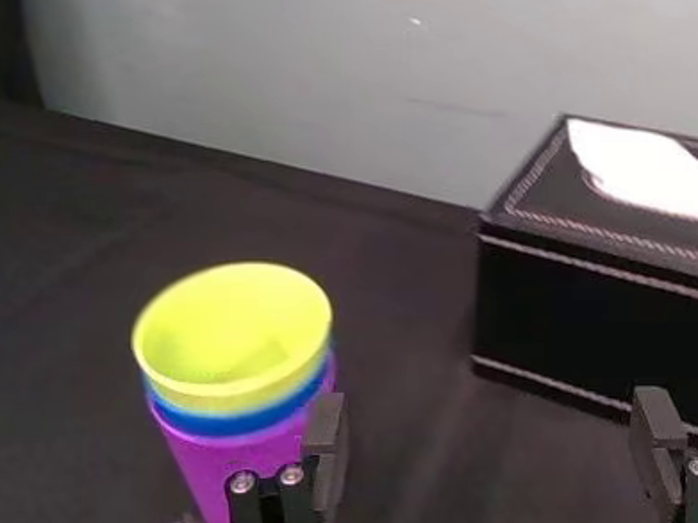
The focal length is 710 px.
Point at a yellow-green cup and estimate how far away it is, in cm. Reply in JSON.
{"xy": [232, 338], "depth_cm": 26.5}
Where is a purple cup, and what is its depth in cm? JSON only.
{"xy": [209, 459], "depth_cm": 22.6}
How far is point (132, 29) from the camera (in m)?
0.92
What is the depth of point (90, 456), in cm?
31.2
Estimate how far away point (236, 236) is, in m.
0.46
